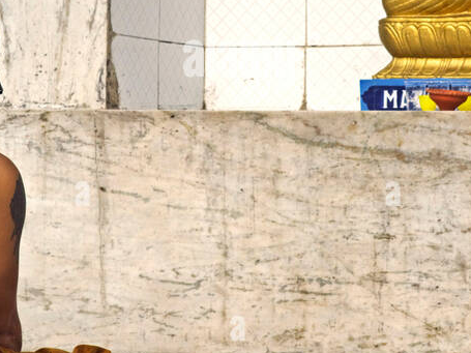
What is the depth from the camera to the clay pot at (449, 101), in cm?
990.6
